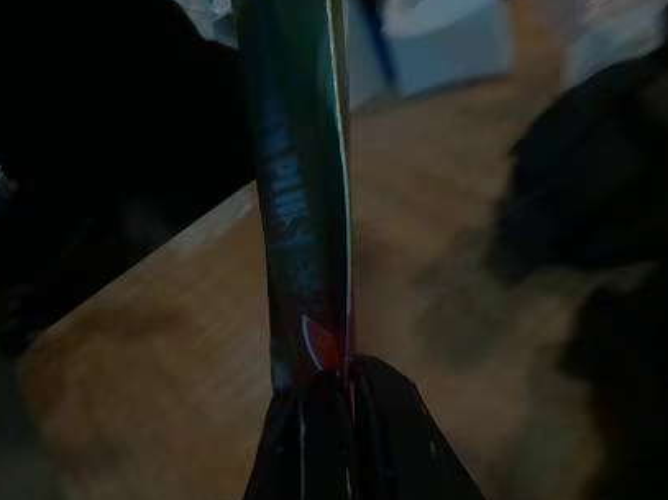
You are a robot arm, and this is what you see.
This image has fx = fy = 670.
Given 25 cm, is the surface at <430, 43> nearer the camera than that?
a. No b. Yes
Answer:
a.
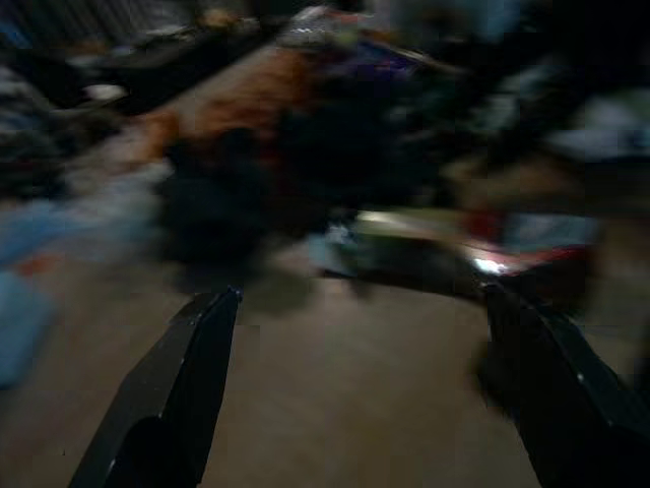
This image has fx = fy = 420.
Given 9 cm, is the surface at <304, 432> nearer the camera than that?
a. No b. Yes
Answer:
a.
